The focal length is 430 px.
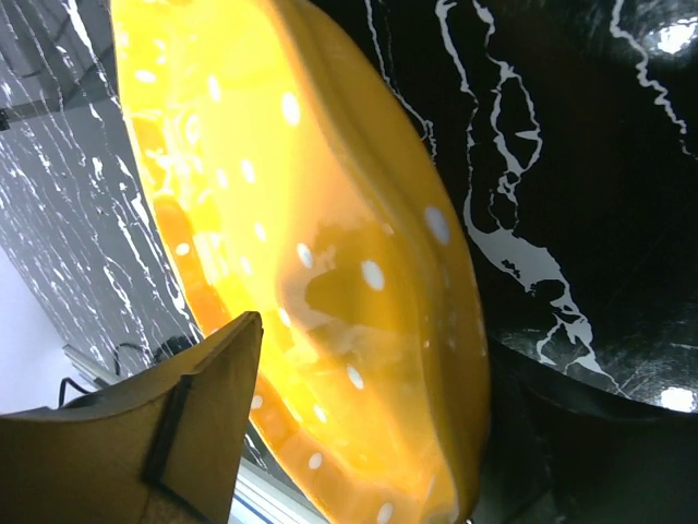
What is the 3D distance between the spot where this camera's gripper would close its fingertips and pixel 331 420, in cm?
4.2

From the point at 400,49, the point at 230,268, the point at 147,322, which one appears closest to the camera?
the point at 400,49

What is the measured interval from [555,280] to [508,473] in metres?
0.06

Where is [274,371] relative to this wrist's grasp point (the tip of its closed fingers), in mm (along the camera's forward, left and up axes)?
(39, 33, -27)

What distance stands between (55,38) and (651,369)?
319 mm

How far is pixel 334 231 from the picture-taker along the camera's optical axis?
111 millimetres

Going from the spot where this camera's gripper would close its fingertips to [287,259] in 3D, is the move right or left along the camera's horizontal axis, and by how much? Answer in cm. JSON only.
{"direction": "left", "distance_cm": 2.0}

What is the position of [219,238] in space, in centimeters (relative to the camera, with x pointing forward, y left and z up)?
(19.5, 6.1, 1.3)

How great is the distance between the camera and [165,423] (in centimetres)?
7.5

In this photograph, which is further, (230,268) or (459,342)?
(230,268)

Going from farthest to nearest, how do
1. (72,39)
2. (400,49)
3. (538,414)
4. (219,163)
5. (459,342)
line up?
(72,39), (219,163), (400,49), (459,342), (538,414)

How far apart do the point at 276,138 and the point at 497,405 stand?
0.09 metres

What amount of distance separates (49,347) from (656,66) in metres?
1.10

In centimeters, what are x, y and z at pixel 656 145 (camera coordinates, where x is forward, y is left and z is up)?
(8.8, -6.3, 2.5)

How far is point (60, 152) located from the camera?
32.4 centimetres

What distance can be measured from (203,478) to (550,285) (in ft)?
0.33

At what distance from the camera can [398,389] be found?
11.3 cm

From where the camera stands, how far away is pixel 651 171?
0.299ft

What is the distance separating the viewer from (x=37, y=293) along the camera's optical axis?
0.75m

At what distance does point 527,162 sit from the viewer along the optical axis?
0.351 feet

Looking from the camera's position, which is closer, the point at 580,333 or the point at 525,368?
the point at 525,368

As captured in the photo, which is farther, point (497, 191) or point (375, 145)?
point (497, 191)

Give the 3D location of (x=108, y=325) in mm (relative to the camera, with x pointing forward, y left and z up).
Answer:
(508, 294, -71)

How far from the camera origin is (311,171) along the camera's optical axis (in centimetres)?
11.0

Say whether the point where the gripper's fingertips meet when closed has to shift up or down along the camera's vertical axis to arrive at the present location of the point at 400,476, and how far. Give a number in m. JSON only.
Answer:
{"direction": "down", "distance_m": 0.047}

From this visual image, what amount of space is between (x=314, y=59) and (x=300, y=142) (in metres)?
0.03

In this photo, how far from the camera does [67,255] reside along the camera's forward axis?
1.546ft
